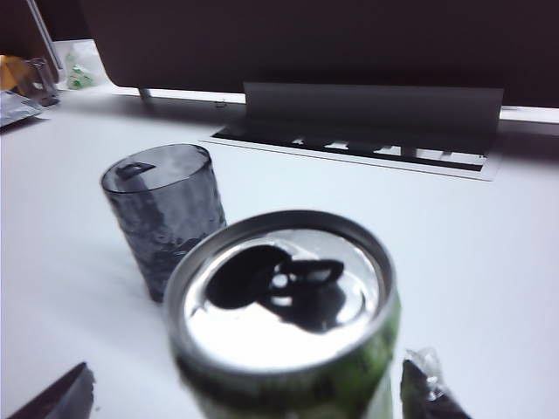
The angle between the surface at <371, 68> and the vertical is 0 deg.
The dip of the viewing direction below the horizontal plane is 32 deg.
